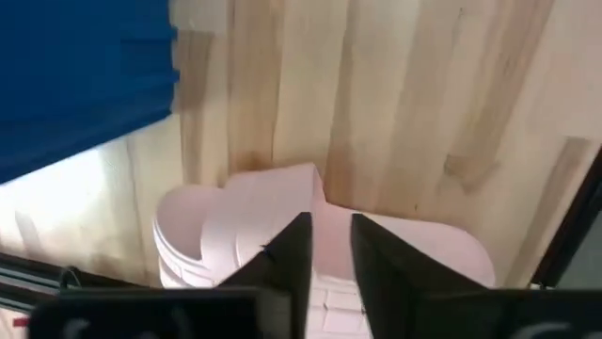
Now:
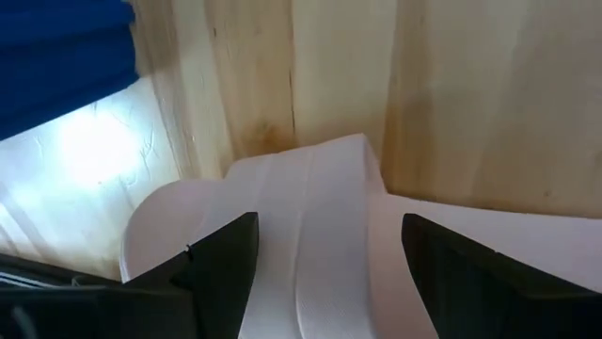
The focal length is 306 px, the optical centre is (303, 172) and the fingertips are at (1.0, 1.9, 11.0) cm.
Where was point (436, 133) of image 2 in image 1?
[355, 165]
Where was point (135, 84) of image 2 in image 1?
[167, 117]
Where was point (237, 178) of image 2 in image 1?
[235, 187]
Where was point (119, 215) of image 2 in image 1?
[123, 212]
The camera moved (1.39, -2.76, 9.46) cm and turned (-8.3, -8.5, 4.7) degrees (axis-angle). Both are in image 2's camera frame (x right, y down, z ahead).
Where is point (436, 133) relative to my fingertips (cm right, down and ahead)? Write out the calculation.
Match in image 1: (355, 165)
Lens distortion: small
Corrected for the turn = (355, 165) rotated by (8.3, 8.5, -4.7) degrees = (402, 113)
Disparity in x = 402 − 436 = -34 px
Pixels from centre = 402 − 303 = 99 px
Depth = (focal length × move right − pixels from centre × move ahead) / disparity = (306 × 1.39 − 99 × 9.46) / (-34) = (425.34 − 936.54) / (-34) = -511.2 / (-34) = 15.0 cm
Right of the camera = (x − centre x) × depth / focal length = (436 − 303) × 15.0 / 306 = 6.5 cm
Down from the camera = (y − centre y) × depth / focal length = (133 − 172) × 15.0 / 306 = -1.9 cm
Offset = (right, down, depth) − fingertips = (6.5, -1.9, 15.0) − (1.0, 1.9, 11.0) = (5.5, -3.8, 4.0) cm
Between the fingers? no
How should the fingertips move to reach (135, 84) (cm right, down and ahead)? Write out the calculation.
Match in image 1: (167, 117)
Lens distortion: small
Corrected for the turn = (167, 117) rotated by (8.3, 8.5, -4.7) degrees = (209, 83)
Disparity in x = 209 − 135 = 74 px
Pixels from centre = 209 − 303 = -94 px
Depth = (focal length × move right − pixels from centre × move ahead) / disparity = (306 × 1.39 − (-94) × 9.46) / 74 = (425.34 − (-889.24)) / 74 = 1314.58 / 74 = 17.8 cm
Right of the camera = (x − centre x) × depth / focal length = (135 − 303) × 17.8 / 306 = -9.8 cm
Down from the camera = (y − centre y) × depth / focal length = (84 − 172) × 17.8 / 306 = -5.1 cm
Offset = (right, down, depth) − fingertips = (-9.8, -5.1, 17.8) − (1.0, 1.9, 11.0) = (-10.8, -7.0, 6.8) cm
Between the fingers? no
